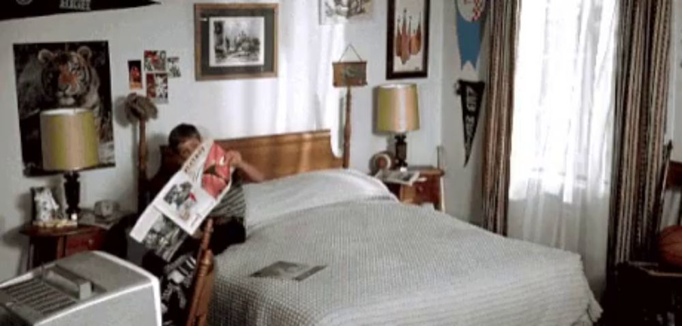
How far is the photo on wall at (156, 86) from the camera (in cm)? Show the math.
Opposite edges: (157, 73), (157, 103)
Physical span ≈ 16.3 cm
Apparent span = 103 - 73 = 30 px
Focal length ≈ 830 px
Distance = focal length × physical span / apparent span = 830 × 16.3 / 30 = 451.0 cm
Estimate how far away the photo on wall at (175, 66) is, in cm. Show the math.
Opposite edges: (173, 56), (175, 78)
Physical span ≈ 11.7 cm
Apparent span = √((175 - 173)² + (78 - 56)²) = 22 px
Distance = focal length × physical span / apparent span = 830 × 11.7 / 22 = 441.4 cm
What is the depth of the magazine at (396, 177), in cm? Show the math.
Opposite edges: (374, 176), (419, 178)
Physical span ≈ 27.6 cm
Apparent span = √((419 - 374)² + (178 - 176)²) = 45 px
Distance = focal length × physical span / apparent span = 830 × 27.6 / 45 = 509.1 cm
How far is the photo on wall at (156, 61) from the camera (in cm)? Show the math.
Opposite edges: (143, 61), (166, 61)
Physical span ≈ 12.0 cm
Apparent span = 166 - 143 = 23 px
Distance = focal length × physical span / apparent span = 830 × 12.0 / 23 = 433.0 cm
